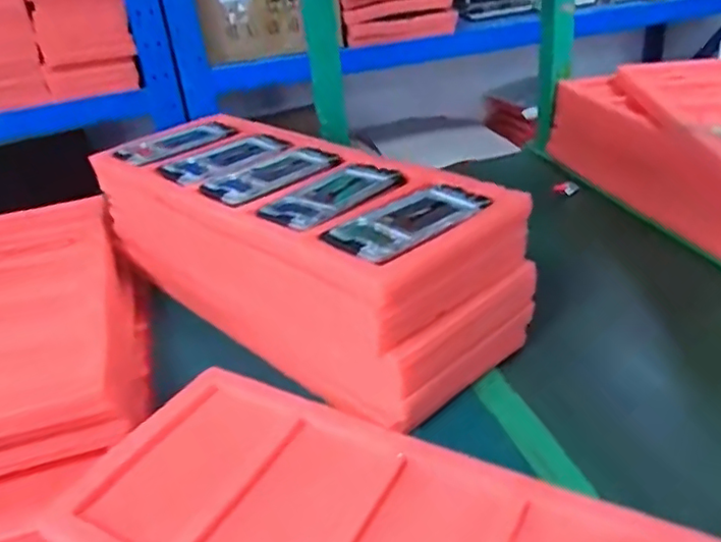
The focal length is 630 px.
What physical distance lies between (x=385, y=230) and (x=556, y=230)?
576 millimetres

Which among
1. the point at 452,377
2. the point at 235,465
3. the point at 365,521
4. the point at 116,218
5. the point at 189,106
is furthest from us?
the point at 189,106

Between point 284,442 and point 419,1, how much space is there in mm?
1468

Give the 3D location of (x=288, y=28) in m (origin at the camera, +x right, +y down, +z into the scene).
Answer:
(-0.188, -0.634, 1.642)

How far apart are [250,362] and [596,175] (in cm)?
66.2

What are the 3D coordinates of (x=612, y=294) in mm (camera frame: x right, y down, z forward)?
(380, 36, 947)

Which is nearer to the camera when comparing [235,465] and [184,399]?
[235,465]

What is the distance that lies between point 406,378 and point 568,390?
0.533m

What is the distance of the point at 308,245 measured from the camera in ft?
1.905

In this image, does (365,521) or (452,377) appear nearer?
(365,521)

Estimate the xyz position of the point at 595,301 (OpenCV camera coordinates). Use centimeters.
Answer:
(36.1, 4.6, 96.8)

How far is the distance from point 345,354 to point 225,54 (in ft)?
4.117

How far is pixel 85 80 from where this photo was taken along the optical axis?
156.9 cm

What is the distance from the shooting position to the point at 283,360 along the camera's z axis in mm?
698

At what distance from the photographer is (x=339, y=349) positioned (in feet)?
2.028

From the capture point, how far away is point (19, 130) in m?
1.720

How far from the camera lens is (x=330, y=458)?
1.770 feet

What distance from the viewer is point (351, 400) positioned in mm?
618

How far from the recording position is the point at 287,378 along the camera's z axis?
0.702 m

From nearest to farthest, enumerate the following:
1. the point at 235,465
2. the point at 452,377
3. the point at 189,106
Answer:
the point at 235,465, the point at 452,377, the point at 189,106

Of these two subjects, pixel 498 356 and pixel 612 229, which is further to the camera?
pixel 612 229

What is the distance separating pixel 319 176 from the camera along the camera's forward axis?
2.307 feet

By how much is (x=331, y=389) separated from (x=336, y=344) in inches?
2.07
